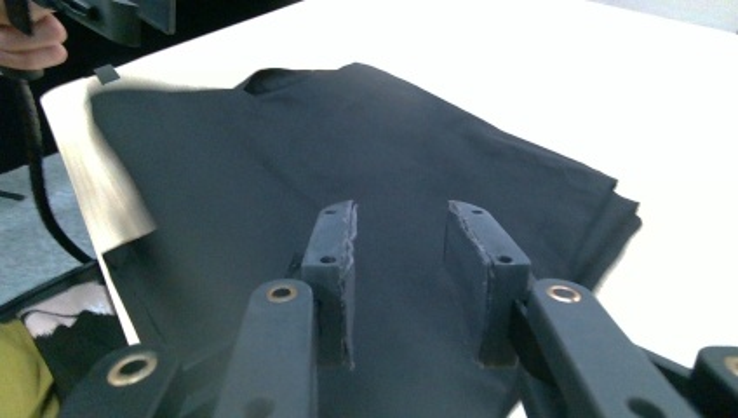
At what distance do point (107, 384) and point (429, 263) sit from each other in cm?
19.9

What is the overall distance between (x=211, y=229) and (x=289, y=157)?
0.088 meters

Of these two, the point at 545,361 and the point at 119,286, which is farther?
the point at 119,286

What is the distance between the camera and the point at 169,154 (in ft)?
1.088

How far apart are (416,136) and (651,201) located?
0.574 ft

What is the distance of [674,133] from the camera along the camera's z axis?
299 mm

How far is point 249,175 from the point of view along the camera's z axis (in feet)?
1.002

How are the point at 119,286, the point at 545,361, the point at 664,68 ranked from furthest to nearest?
the point at 664,68, the point at 119,286, the point at 545,361

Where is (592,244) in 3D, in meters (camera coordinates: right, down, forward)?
(0.140, 0.023, 0.234)

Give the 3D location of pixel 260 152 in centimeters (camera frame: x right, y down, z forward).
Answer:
(-9.3, -4.8, 32.5)

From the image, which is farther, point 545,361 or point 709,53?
point 709,53

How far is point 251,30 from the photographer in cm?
51.5

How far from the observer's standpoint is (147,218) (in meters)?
0.282

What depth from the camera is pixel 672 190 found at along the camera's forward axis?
25.9 cm

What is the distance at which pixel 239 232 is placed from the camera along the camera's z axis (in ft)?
0.865

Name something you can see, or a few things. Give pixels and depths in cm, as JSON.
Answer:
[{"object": "cloth", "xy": [348, 147], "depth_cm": 32.3}]

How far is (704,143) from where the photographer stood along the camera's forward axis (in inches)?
11.35
